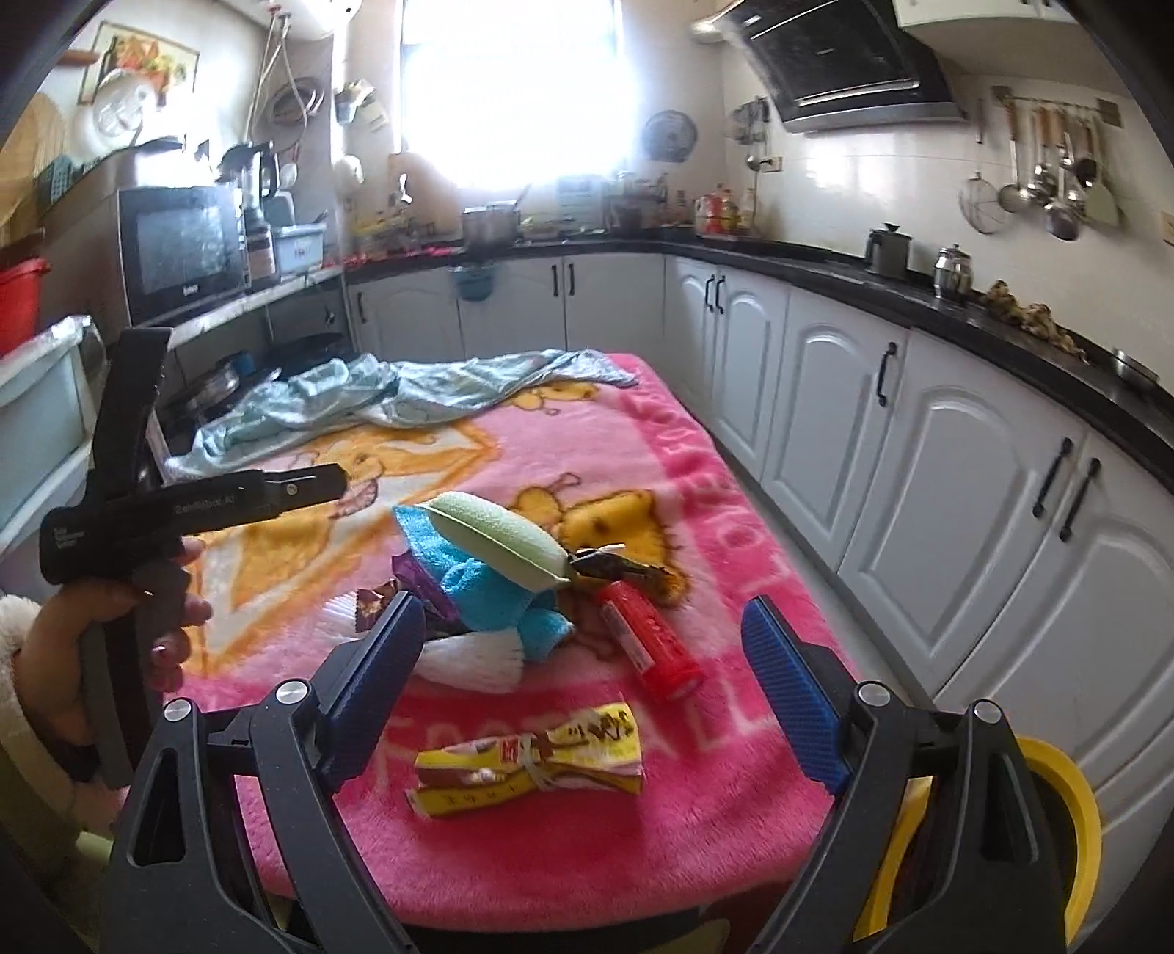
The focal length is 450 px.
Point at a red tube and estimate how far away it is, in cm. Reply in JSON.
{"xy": [662, 660], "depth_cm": 24.8}
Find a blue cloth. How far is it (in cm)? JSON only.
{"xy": [491, 601], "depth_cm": 27.1}
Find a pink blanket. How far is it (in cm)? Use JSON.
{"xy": [605, 465], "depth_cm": 48.2}
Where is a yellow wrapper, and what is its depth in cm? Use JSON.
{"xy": [593, 750], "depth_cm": 20.3}
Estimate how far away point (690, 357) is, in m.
1.63
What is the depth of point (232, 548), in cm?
36.8
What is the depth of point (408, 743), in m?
0.22
